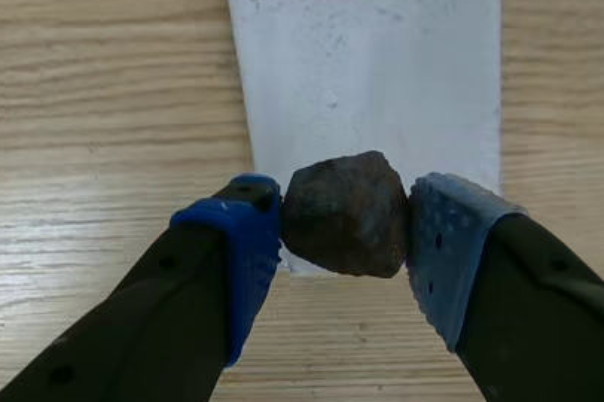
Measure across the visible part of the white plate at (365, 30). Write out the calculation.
Real size ≈ 6.1 cm
Edge pixels: (231, 15), (500, 15)
Size in pixels = 500 - 231 = 269 px
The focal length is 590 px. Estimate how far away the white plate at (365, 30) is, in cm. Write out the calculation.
Depth = focal length × real size / size in pixels = 590 × 6.1 / 269 = 13.4 cm
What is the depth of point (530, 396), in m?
0.099
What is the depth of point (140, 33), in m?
0.153
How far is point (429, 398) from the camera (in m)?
0.188
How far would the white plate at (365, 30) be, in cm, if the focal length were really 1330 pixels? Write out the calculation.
Depth = focal length × real size / size in pixels = 1330 × 6.1 / 269 = 30.2 cm
